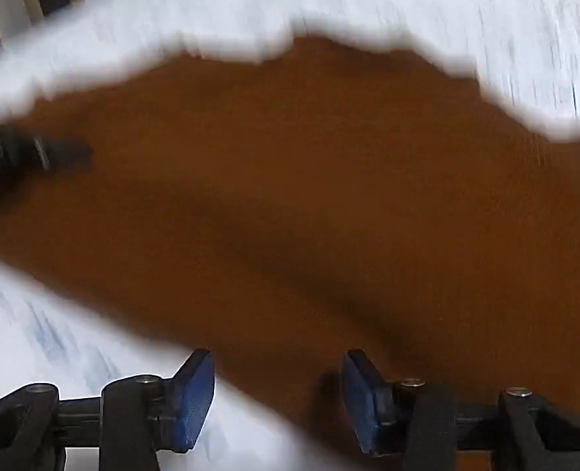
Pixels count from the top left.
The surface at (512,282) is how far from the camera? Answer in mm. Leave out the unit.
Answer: 197
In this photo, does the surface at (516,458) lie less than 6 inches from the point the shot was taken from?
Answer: Yes
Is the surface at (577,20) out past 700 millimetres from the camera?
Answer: No
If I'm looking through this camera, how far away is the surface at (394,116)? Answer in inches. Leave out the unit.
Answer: 12.0
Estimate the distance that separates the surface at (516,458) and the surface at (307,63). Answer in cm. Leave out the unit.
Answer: 32.4
